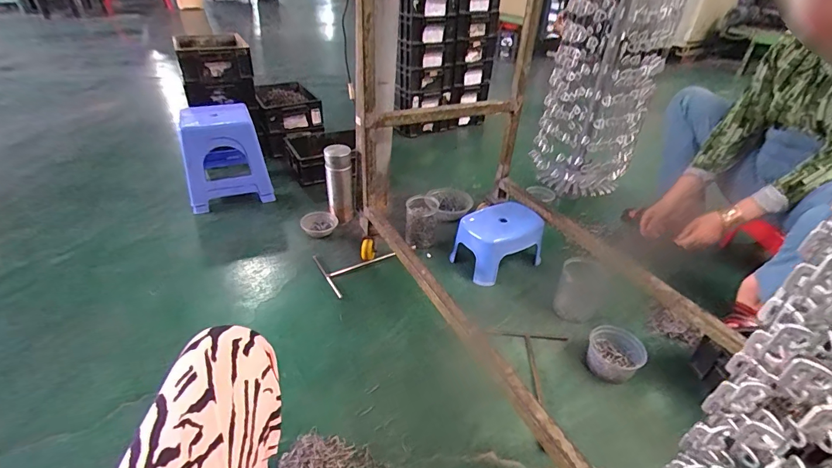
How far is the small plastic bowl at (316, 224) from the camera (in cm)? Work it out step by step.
Edges: (299, 223), (338, 223)
Real size ~ 12.4 cm
Size in the image = 338 - 299 = 39 px
Focal length ~ 400 px
Depth = focal length * real size / size in the image = 400 * 12.4 / 39 = 127.2 cm
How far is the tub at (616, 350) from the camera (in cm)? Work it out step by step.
Edges: (585, 354), (647, 354)
Real size ~ 14.1 cm
Size in the image = 647 - 585 = 62 px
Depth = focal length * real size / size in the image = 400 * 14.1 / 62 = 91.0 cm
